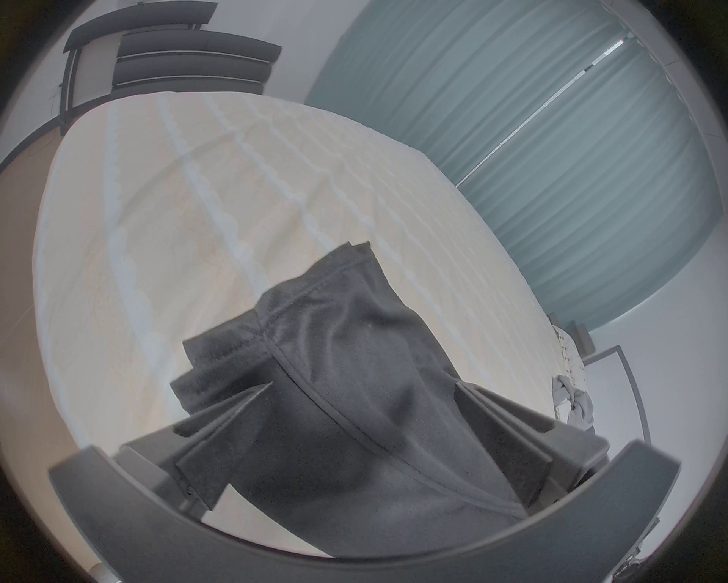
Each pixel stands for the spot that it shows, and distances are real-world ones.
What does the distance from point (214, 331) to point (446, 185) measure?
3.139 feet

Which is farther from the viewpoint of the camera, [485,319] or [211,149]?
[485,319]

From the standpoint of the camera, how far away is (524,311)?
1.813ft

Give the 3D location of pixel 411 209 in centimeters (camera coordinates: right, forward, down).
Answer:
(9.3, 34.9, -15.5)

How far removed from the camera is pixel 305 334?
119 millimetres

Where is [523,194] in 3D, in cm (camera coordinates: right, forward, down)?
(108.3, 100.6, -65.1)

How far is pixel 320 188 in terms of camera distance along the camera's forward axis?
0.217 metres

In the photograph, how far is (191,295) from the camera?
0.093m

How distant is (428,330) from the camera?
19.0 centimetres

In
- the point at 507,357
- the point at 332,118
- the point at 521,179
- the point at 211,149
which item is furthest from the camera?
the point at 521,179

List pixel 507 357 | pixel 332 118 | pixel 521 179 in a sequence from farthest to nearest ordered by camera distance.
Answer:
pixel 521 179 > pixel 332 118 > pixel 507 357

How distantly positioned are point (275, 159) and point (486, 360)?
0.388 meters

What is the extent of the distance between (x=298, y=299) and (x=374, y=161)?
393 mm

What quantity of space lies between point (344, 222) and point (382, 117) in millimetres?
1646

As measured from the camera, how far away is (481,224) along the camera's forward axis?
0.812 m

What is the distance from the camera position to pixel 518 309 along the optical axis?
512mm

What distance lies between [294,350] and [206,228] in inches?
4.25

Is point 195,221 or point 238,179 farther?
point 238,179

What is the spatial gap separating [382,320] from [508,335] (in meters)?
0.350

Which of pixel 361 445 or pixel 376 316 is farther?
pixel 376 316

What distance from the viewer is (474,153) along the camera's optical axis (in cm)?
105.0

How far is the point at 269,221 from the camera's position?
5.95 inches

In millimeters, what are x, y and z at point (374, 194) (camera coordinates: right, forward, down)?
(18, 288, -152)
